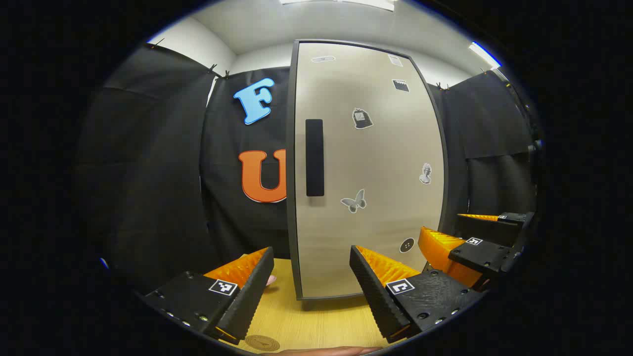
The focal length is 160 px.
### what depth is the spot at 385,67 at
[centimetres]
28.8 centimetres.

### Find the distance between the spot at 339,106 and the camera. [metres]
0.285 metres.

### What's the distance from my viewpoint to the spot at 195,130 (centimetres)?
60.9 centimetres.

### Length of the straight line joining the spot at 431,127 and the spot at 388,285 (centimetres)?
40.4 centimetres.

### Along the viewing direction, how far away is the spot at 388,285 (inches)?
2.5 inches.

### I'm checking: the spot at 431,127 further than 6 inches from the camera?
Yes.

